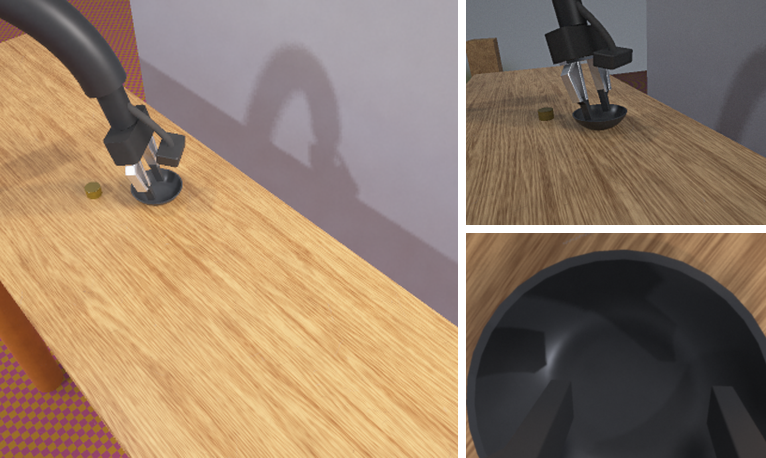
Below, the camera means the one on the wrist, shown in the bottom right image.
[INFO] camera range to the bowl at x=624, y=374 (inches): 5
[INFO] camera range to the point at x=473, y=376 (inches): 4
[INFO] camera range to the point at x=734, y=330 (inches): 4
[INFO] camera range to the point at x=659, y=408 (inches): 5
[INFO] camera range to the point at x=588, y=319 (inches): 5
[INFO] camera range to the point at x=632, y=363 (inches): 5
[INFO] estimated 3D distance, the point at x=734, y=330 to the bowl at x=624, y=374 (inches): 2
